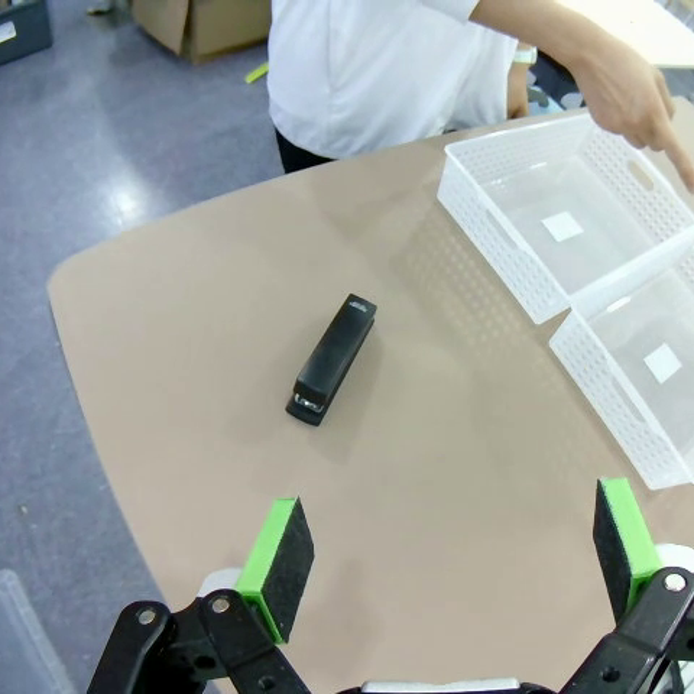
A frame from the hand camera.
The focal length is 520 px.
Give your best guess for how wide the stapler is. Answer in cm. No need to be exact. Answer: About 3 centimetres.
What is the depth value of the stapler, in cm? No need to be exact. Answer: About 42 centimetres.
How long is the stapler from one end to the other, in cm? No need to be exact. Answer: About 12 centimetres.
